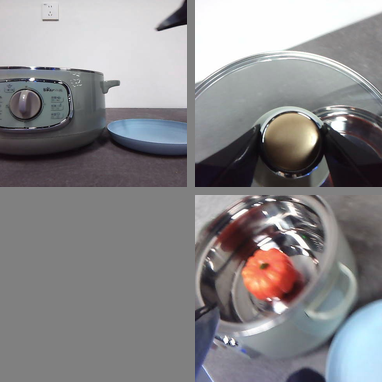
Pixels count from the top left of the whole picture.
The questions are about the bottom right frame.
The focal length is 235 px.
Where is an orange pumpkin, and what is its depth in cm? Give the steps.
Location: (267, 274)
Opposite edges: (248, 291), (288, 259)
Size in pixels = √((288 - 248)² + (291 - 259)²) = 51 px
Real size ≈ 7.5 cm
Depth = focal length × real size / size in pixels = 235 × 7.5 / 51 = 34.6 cm
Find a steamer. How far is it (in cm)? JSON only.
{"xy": [338, 289], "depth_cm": 28.5}
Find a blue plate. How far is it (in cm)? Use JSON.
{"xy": [366, 357], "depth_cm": 32.8}
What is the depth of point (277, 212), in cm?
39.4
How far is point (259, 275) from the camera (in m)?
0.340
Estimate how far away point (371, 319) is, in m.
0.342
